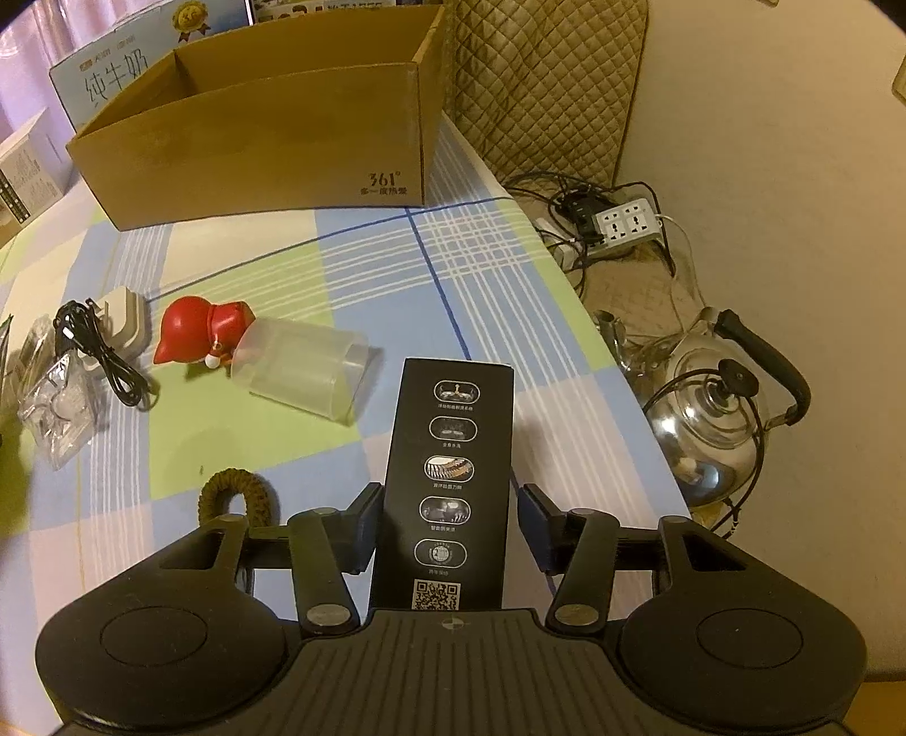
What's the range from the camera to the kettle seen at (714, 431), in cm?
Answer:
41.3
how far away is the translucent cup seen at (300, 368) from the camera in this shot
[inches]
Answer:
8.9
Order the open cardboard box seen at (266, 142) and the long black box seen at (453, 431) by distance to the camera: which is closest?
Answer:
long black box
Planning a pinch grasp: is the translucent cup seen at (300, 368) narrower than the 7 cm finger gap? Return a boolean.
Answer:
True
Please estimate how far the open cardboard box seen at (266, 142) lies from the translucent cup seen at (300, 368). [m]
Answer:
0.181
